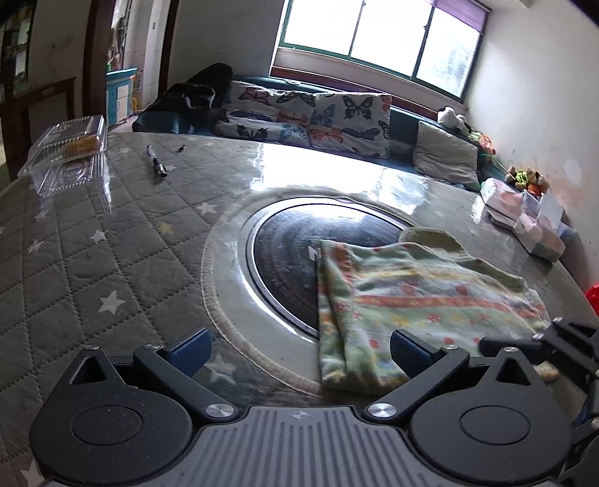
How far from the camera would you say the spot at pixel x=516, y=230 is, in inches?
19.2

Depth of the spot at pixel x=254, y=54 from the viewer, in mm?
1565

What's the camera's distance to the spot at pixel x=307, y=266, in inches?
10.9

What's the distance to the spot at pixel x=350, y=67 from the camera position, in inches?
83.6

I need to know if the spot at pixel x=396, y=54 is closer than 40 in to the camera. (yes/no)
no

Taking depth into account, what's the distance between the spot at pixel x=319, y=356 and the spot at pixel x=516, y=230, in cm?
57.2

